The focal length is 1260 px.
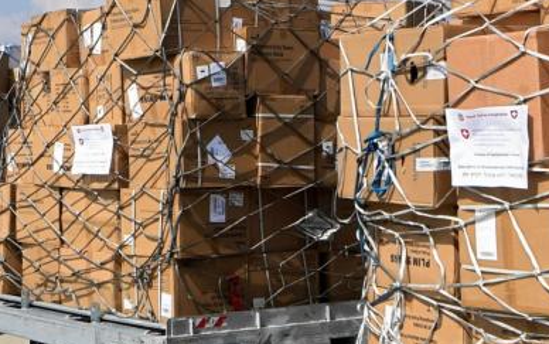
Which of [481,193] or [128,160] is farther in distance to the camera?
[128,160]

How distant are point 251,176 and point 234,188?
16 cm

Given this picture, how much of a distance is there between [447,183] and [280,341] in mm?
3309

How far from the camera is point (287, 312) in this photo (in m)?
9.69

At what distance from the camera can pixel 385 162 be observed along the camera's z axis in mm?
6988

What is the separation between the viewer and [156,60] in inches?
377

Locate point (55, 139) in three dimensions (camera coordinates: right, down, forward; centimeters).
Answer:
(-184, -27, 1054)

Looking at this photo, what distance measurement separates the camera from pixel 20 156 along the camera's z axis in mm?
11116

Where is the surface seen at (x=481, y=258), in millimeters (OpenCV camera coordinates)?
(1041, 435, 6348)

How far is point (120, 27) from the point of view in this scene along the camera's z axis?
994cm

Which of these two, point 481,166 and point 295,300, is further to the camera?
point 295,300

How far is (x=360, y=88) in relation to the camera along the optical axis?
7.33 m

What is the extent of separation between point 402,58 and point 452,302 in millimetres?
1351

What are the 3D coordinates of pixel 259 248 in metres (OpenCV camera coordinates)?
(-0.12, 0.59, 9.73)

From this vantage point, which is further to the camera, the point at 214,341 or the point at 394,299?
the point at 214,341

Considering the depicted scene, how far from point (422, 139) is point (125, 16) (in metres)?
3.85

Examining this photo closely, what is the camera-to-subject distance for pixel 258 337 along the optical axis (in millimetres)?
9462

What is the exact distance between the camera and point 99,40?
10.2 metres

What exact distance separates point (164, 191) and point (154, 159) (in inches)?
11.8

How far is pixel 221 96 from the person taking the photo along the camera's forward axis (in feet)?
30.8

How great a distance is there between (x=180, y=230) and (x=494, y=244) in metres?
3.52
